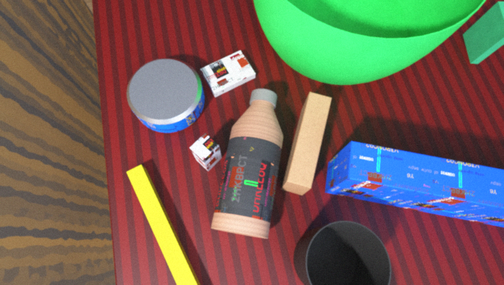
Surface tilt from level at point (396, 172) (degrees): 0°
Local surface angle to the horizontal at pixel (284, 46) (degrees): 80°
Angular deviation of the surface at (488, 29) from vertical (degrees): 0°
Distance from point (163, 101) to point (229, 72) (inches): 3.6 in
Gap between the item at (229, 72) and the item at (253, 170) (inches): 1.2 in
